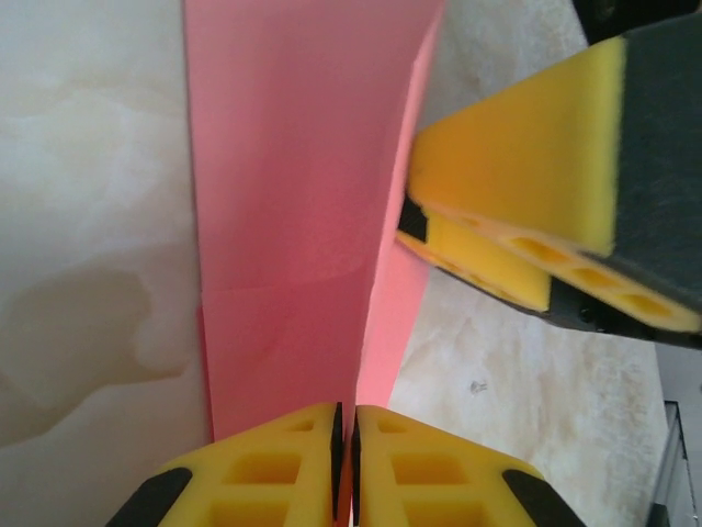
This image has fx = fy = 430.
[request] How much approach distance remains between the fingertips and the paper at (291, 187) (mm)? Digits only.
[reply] 50
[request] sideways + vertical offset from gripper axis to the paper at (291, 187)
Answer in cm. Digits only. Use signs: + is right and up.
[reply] [-1.6, 3.9]
